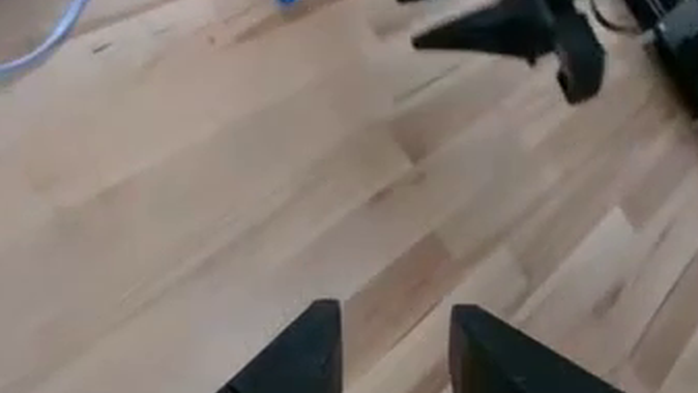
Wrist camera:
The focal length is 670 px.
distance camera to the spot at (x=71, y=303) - 13.7in.
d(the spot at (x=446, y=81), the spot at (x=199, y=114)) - 8.4in.
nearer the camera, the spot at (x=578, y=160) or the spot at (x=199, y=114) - The spot at (x=199, y=114).
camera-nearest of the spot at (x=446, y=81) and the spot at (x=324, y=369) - The spot at (x=324, y=369).
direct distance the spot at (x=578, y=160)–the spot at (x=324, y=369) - 21.8in.
